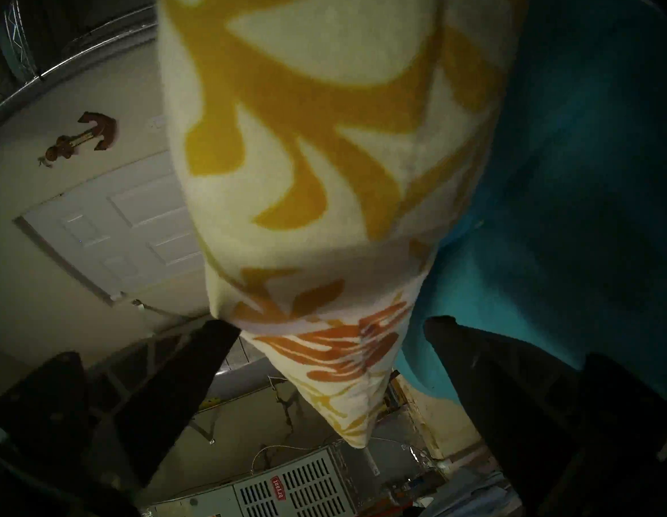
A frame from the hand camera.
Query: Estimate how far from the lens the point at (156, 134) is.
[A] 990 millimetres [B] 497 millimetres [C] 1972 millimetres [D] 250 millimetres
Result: A
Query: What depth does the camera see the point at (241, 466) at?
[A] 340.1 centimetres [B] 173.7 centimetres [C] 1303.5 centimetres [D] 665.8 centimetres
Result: B
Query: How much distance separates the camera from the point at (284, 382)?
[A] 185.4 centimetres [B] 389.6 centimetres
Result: A
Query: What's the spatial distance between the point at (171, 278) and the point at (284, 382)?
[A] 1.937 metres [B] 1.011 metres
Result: B
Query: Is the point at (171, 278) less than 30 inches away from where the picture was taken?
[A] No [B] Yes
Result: A
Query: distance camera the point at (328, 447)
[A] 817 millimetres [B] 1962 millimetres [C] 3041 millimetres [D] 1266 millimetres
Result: D
